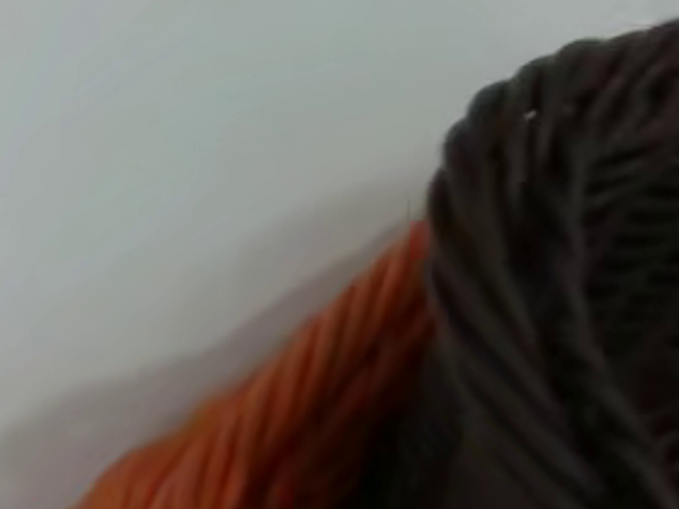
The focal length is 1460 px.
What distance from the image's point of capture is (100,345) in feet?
0.949

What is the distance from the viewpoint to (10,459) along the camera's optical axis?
0.901ft

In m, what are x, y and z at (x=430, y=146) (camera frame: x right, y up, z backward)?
(0.022, 0.026, -0.355)

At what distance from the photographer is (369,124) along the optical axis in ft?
1.121

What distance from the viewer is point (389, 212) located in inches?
13.54

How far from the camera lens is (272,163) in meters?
0.321

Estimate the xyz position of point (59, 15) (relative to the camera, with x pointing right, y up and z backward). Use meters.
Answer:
(-0.054, 0.046, -0.288)

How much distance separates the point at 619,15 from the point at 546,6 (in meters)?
0.031

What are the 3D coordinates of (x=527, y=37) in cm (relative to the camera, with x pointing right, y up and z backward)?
(4.9, 5.6, -38.1)

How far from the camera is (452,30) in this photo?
0.363 metres

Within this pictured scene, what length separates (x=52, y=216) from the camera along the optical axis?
0.933 ft

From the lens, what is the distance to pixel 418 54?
0.354m

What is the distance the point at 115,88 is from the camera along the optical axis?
0.296 metres
